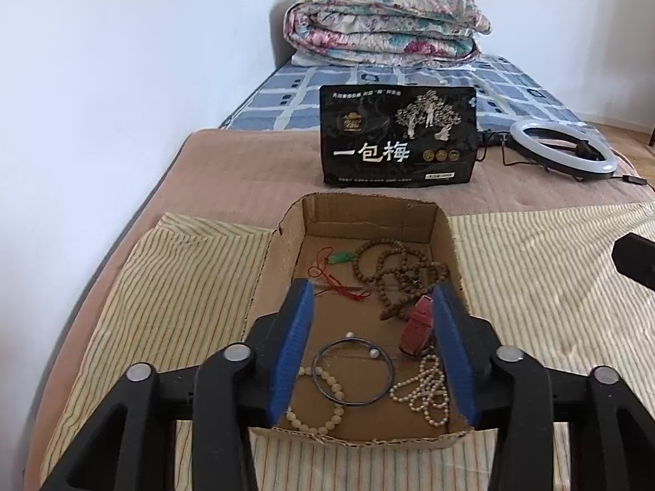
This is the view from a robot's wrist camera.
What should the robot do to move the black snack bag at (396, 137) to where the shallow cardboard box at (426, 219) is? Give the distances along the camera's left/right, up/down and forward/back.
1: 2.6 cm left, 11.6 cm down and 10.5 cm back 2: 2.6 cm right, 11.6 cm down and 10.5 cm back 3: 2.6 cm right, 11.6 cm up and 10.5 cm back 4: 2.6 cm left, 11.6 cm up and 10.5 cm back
2
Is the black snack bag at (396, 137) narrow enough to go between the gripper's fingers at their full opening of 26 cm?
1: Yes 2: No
1
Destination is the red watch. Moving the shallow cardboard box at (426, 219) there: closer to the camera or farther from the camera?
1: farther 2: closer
2
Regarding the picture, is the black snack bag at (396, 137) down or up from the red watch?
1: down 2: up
2
